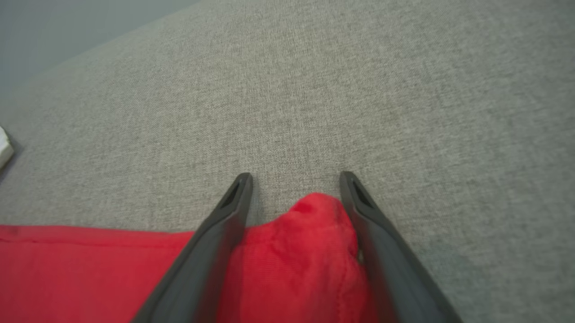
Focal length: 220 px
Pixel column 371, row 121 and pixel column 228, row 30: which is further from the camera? pixel column 228, row 30
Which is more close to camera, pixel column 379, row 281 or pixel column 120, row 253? pixel column 379, row 281
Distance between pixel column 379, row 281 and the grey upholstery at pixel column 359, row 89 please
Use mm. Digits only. 84
